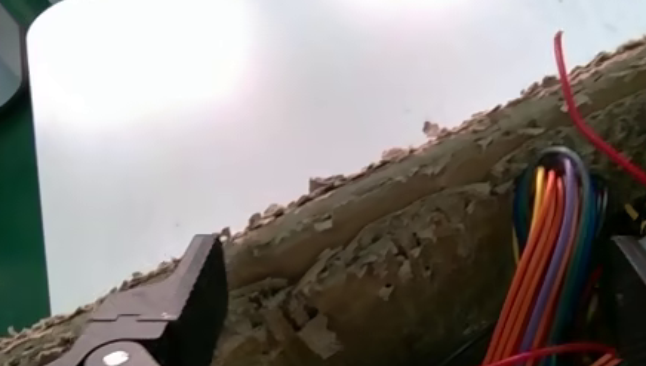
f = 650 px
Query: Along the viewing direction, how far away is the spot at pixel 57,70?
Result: 753 millimetres.
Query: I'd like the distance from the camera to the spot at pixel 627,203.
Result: 173 millimetres.
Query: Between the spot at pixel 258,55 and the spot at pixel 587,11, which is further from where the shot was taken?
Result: The spot at pixel 258,55.
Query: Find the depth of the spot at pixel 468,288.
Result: 192 millimetres.
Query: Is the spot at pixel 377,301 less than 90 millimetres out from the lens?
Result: No.
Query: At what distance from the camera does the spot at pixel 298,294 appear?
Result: 172 millimetres.
